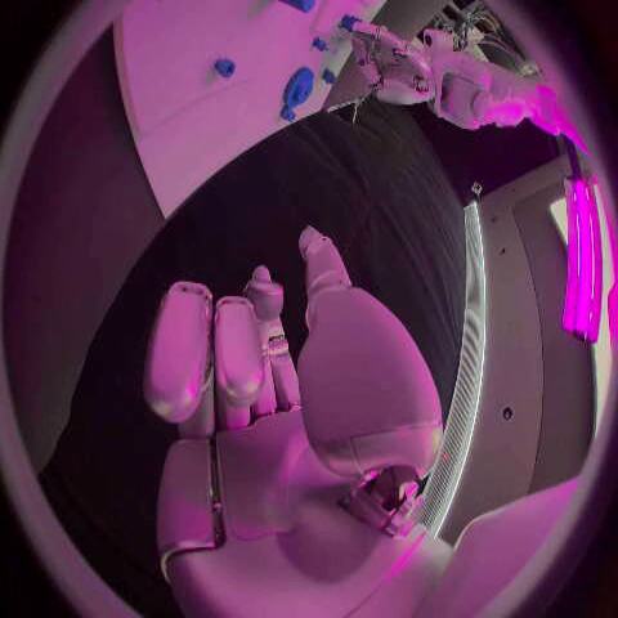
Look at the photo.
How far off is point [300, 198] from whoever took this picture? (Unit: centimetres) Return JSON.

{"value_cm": 66.8}

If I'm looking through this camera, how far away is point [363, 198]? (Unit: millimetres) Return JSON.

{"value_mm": 846}

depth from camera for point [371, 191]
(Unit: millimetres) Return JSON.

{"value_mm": 890}

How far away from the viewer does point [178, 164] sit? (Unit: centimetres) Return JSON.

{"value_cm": 13.3}

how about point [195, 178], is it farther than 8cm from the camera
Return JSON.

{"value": true}

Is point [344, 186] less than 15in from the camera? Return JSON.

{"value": false}

